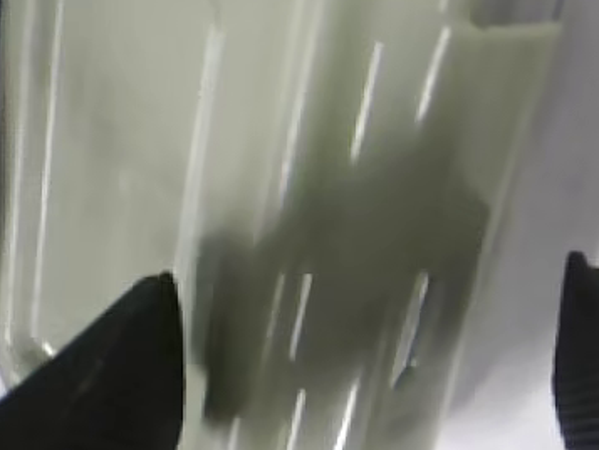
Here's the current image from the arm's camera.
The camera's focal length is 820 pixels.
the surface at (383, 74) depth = 108 mm
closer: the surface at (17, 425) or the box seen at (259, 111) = the surface at (17, 425)
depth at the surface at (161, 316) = 109 mm
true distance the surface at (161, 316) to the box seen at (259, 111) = 30 mm
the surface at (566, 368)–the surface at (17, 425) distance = 70 mm
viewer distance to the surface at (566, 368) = 113 mm
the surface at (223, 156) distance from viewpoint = 123 mm
